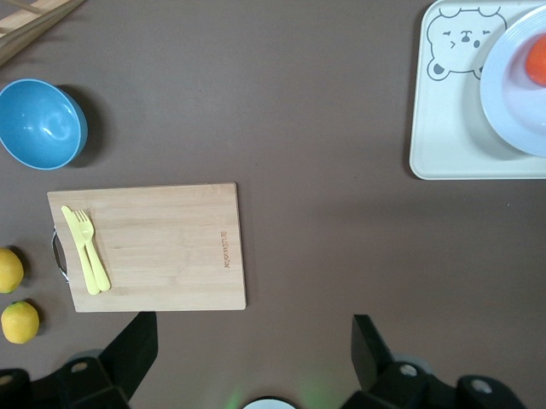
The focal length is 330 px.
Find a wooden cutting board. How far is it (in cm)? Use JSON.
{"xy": [167, 240], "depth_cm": 58.5}
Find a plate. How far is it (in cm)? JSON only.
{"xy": [513, 100], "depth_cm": 51.2}
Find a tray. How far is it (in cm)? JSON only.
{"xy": [455, 145], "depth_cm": 53.2}
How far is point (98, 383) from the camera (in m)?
0.09
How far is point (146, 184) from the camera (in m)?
0.57
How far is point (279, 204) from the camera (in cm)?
57.3
